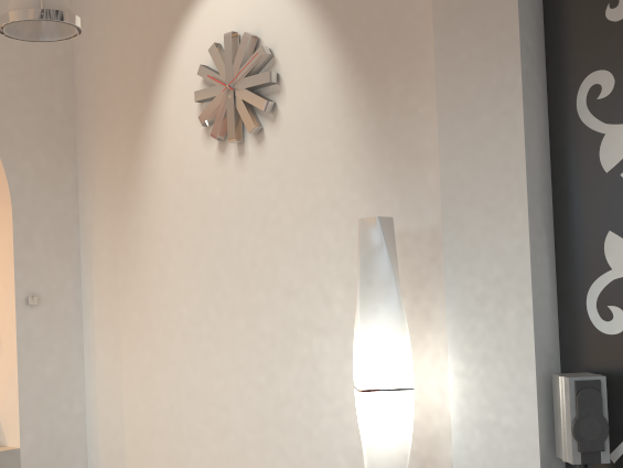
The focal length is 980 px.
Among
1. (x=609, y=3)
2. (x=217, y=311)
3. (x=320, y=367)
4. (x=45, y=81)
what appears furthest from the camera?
(x=45, y=81)

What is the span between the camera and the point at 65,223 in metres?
6.20

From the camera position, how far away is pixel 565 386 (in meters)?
3.77

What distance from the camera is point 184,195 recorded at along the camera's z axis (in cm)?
560

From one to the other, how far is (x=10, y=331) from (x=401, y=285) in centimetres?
265

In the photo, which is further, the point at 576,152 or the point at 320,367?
the point at 320,367

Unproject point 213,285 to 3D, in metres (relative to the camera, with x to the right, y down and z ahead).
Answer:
(-0.55, 0.29, 5.43)

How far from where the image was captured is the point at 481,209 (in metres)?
4.09

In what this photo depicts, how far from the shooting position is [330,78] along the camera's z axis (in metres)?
4.90

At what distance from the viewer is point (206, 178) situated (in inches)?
216

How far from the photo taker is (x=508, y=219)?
400 cm

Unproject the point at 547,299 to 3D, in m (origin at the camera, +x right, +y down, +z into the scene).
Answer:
(0.94, 0.27, 4.02)

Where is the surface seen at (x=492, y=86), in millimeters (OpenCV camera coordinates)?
(727, -594, 4065)

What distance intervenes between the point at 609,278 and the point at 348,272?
130cm

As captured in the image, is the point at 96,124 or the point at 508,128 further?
the point at 96,124

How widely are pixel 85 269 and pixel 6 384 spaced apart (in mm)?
883

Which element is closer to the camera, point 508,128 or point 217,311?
point 508,128

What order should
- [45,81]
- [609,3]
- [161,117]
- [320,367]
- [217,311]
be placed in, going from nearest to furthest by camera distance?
[609,3] < [320,367] < [217,311] < [161,117] < [45,81]

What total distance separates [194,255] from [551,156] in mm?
2217

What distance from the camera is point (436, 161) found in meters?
4.48

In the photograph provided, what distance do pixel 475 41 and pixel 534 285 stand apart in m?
1.03

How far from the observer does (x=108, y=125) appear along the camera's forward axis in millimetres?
6085

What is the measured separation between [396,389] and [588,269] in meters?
0.90
